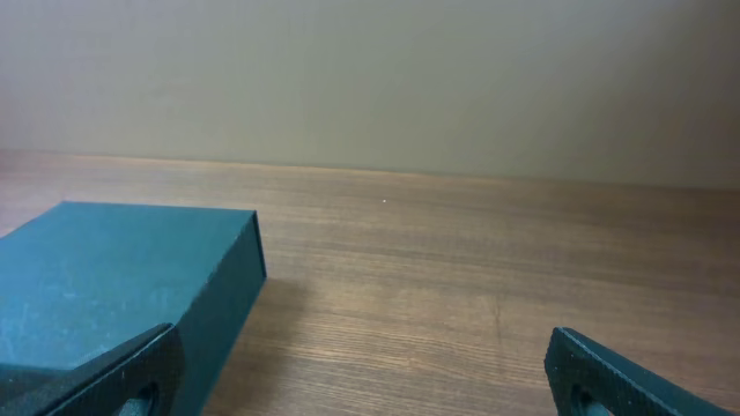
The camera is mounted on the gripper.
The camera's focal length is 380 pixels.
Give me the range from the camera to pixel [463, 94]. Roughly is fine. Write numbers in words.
Five hundred fifty-six millimetres.
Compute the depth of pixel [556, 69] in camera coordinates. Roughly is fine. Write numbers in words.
Five hundred twenty-two millimetres.
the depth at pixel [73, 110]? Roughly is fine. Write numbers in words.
Six hundred sixty-eight millimetres.
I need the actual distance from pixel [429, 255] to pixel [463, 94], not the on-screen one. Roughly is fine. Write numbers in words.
Two hundred sixty-seven millimetres.
